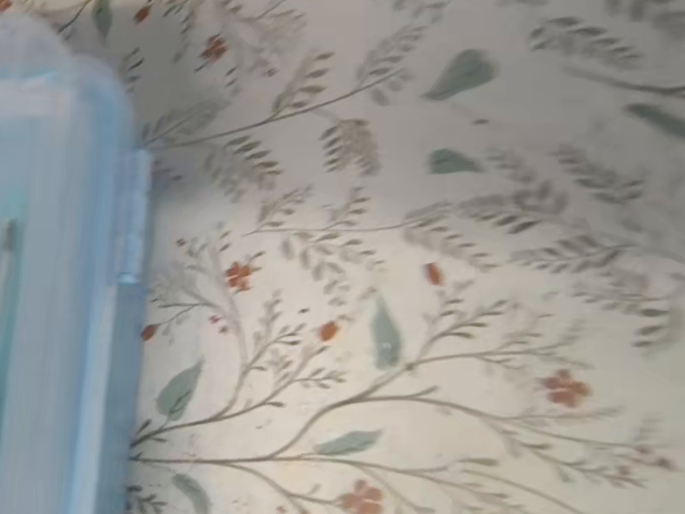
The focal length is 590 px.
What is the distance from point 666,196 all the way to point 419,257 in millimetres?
95

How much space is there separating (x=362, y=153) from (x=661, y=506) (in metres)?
0.172

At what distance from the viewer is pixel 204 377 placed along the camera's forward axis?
0.273 metres

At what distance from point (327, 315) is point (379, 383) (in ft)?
0.115

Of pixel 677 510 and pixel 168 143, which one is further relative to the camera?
pixel 168 143

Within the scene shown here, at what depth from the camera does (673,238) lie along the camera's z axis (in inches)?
11.52

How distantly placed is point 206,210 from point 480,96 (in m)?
0.133

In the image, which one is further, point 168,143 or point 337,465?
point 168,143

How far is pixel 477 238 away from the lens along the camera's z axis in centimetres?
29.0

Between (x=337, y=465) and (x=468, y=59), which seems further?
(x=468, y=59)

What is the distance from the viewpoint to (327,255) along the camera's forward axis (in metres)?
0.287

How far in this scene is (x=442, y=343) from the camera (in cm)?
28.1

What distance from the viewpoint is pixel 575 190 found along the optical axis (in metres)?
0.296

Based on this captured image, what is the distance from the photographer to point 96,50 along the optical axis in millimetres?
304

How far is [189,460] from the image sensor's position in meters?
0.265

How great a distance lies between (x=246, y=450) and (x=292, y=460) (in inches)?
0.81

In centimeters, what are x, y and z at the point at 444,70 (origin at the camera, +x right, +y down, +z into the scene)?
(4.2, -8.1, 30.5)

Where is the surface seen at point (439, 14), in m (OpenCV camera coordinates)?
(0.040, -0.107, 0.311)

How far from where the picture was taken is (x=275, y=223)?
0.947ft

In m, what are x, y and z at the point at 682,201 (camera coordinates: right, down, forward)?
(0.127, -0.020, 0.296)

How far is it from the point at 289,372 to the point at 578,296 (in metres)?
0.121
